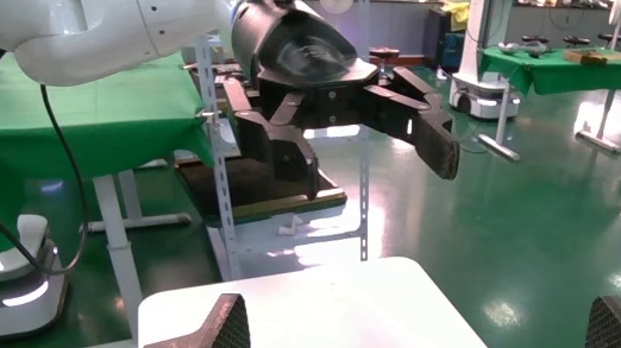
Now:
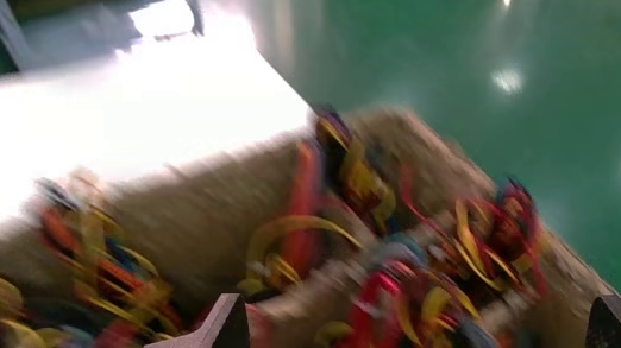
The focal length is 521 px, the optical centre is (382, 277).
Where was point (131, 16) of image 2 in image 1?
[314, 223]
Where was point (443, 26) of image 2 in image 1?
[569, 236]
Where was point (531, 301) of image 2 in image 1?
out of view
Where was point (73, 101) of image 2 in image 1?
[287, 305]
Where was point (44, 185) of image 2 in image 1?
out of view
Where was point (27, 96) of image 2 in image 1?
[254, 298]
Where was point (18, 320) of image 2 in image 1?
out of view
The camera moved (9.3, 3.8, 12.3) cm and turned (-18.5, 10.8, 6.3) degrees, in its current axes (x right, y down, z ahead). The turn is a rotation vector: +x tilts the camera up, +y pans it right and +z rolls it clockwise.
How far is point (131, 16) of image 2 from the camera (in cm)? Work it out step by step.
Same point in image 1: (314, 223)
Lens distortion: small
With the camera's turn undone = (314, 223) rotated by (18.5, -10.8, -6.3) degrees = (182, 48)
Disparity in x = 182 - 131 = 51 px
Pixels from centre = 182 - 382 = -200 px
Depth = (focal length * move right - pixels from centre * move ahead) / disparity = (521 * 9.3 - (-200) * 12.3) / 51 = (4845.3 - (-2460)) / 51 = 7305.3 / 51 = 143.2 cm
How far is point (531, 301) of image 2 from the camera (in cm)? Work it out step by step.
Same point in image 1: out of view, so can't triangulate
Depth by eye ~ 30.9 cm
